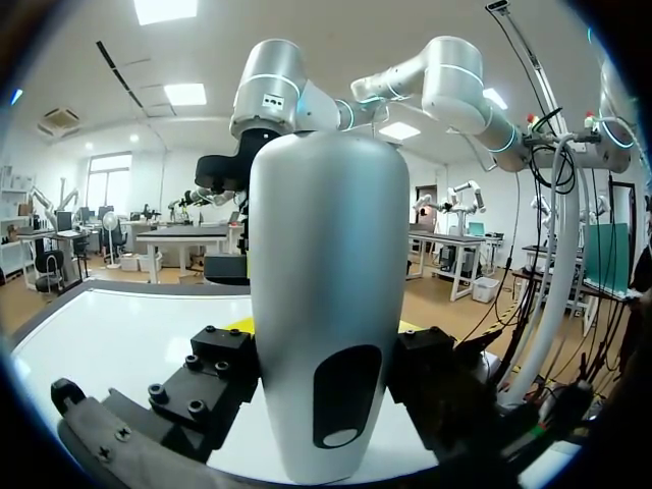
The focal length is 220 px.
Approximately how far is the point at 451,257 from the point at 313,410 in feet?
11.976

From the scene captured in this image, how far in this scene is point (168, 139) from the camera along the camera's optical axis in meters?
3.274

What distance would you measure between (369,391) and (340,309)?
40 mm

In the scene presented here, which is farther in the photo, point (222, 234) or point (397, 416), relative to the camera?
point (222, 234)

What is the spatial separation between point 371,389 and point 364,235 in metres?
0.060

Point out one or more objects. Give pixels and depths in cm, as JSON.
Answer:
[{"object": "probe", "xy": [326, 286], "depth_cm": 6.1}]

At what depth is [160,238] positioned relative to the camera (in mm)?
1136

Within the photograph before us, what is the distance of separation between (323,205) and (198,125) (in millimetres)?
4245

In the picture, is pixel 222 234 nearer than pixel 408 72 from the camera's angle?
No

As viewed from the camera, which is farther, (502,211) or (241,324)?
(502,211)

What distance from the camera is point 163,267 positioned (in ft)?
9.459

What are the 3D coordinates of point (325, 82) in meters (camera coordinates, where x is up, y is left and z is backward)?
(1.957, -0.005, -2.189)

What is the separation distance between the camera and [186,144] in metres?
3.729

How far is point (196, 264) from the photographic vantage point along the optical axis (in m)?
3.277

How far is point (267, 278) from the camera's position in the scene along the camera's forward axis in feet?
0.218

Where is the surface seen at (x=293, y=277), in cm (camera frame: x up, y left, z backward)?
(-1.2, 0.9, -6.2)

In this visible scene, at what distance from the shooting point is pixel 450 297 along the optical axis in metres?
2.277

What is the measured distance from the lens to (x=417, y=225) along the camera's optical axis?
17.603 feet
